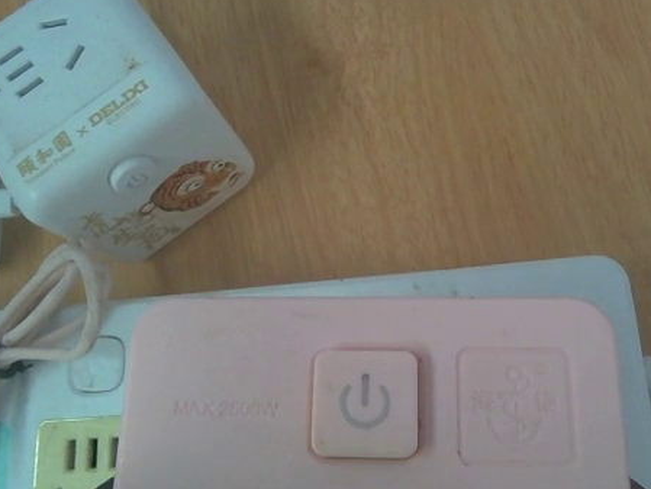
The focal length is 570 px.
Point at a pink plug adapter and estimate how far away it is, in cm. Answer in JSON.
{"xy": [338, 462], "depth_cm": 6.5}
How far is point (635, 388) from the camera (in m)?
0.139
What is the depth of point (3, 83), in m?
0.150
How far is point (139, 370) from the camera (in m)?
0.068
